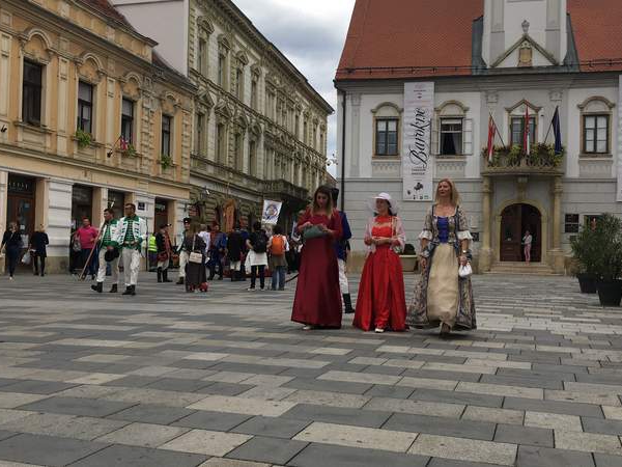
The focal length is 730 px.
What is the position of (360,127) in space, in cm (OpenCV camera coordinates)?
(222, -478, 3288)

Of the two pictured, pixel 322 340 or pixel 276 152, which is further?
pixel 276 152

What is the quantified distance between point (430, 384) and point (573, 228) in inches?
1088

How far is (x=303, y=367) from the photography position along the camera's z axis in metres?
6.23

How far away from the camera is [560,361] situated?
6940 mm

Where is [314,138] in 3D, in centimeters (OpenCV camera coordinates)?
(32, -833, 6419)

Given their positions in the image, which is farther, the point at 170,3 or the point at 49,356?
the point at 170,3

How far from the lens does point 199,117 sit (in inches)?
1475

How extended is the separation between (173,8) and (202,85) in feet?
13.0

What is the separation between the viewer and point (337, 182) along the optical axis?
109ft

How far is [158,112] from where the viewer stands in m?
31.9

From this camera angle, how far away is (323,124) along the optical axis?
67677mm

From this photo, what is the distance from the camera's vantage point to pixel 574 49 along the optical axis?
31.9 metres

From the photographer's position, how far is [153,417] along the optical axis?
14.4ft

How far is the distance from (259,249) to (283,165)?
3517cm

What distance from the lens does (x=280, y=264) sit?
18.5 m

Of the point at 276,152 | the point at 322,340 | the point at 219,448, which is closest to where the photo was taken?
the point at 219,448

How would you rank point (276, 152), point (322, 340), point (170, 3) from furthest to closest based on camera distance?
point (276, 152), point (170, 3), point (322, 340)

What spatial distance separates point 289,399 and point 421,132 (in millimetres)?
28021

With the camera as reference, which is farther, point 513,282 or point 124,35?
point 124,35

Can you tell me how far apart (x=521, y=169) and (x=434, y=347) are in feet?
79.4

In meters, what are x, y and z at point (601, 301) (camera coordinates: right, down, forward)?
(5.88, 1.37, 14.71)

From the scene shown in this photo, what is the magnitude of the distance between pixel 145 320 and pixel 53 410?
5.43 m
